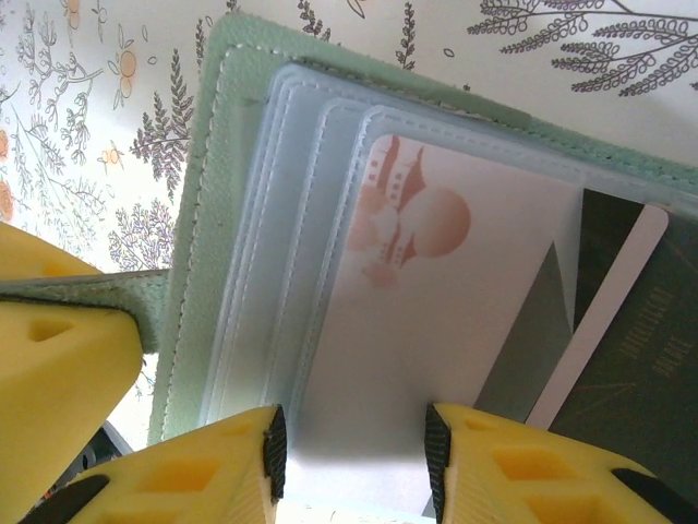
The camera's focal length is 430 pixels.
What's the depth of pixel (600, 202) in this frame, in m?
0.078 metres
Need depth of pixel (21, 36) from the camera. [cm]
24.6 centimetres
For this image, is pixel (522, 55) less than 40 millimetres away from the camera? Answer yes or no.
no
